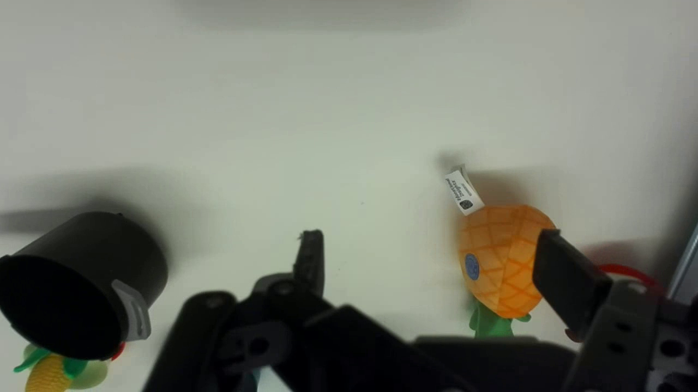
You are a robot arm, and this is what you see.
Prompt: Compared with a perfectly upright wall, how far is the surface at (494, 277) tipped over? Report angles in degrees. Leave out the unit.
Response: 43

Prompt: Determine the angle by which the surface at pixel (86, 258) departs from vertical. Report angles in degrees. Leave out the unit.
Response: 3

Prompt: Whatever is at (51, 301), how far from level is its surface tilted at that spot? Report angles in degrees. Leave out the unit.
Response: 36

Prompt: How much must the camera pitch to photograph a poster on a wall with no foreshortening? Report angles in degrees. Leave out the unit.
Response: 65

